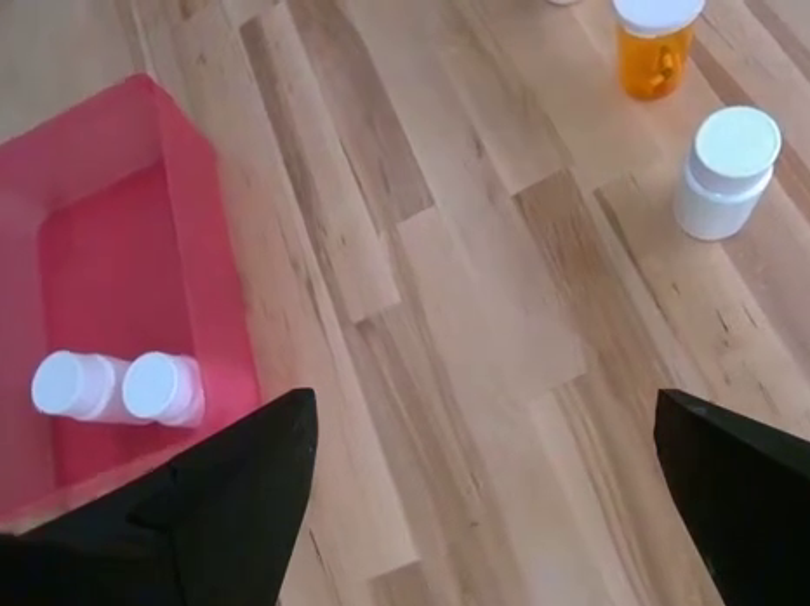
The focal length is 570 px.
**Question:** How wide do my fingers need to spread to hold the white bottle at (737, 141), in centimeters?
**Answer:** 3.8 cm or so.

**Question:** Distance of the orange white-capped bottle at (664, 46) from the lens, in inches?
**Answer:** Looks like 11.6 in.

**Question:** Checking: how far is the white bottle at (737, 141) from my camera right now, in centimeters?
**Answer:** Looks like 24.9 cm.

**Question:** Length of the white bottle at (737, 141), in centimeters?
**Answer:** About 7.2 cm.

